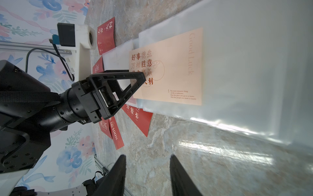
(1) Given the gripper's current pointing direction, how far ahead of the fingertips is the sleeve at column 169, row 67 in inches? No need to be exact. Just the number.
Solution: 5
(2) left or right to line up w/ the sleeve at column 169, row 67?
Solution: right
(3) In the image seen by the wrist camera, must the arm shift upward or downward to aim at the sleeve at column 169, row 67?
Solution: up
